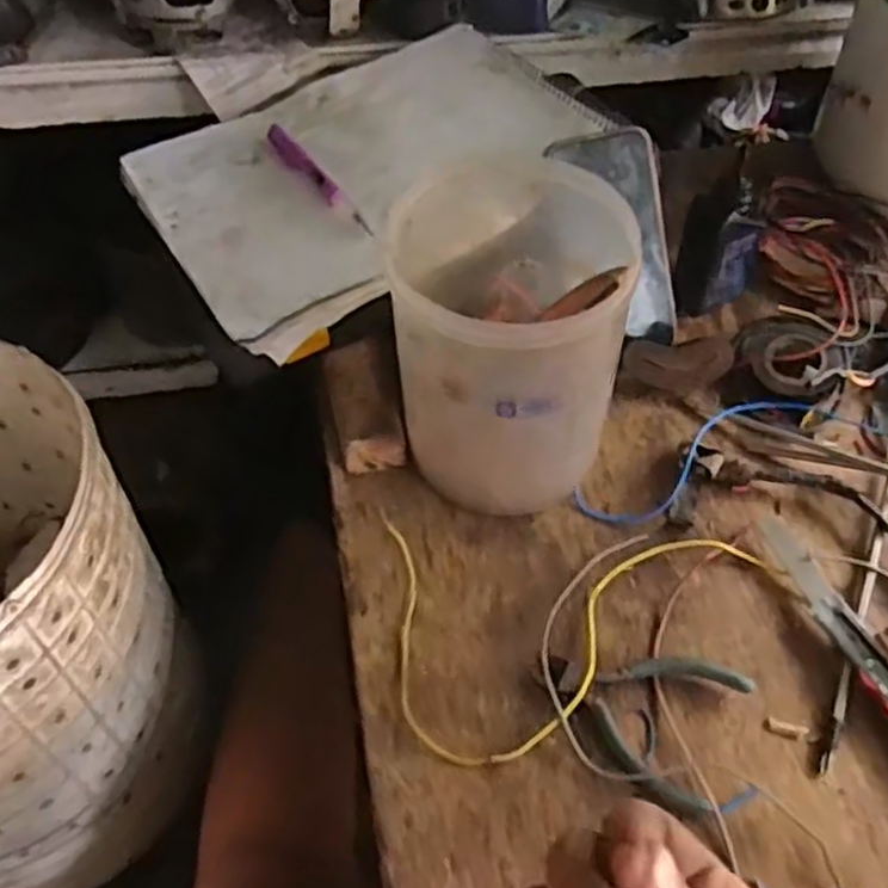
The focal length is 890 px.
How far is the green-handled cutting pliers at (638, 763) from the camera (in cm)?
47.4
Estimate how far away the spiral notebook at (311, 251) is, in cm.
63.8
